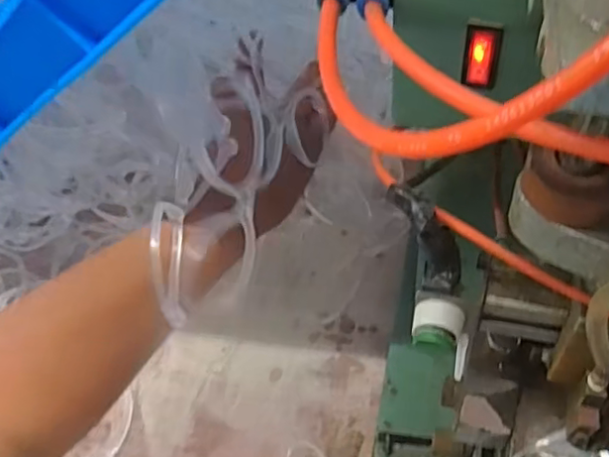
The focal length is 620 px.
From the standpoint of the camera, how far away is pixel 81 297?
349 millimetres

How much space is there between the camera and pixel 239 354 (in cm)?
57.7

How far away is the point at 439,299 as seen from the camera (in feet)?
0.89

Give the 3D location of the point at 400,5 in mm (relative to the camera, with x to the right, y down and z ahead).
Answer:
(37, -83, 237)

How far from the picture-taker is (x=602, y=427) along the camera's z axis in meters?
0.27

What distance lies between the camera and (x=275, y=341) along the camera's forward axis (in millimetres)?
577

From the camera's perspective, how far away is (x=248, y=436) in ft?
1.74

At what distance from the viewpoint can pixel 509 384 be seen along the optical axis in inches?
12.52

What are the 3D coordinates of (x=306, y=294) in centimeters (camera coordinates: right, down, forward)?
(0.6, 6.4, 60.2)

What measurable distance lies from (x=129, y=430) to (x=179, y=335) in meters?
0.09

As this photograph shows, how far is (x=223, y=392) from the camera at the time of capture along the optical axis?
1.831 feet

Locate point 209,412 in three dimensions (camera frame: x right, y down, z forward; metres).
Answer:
(-0.075, 0.157, 0.549)

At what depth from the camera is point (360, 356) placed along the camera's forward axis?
0.56 m
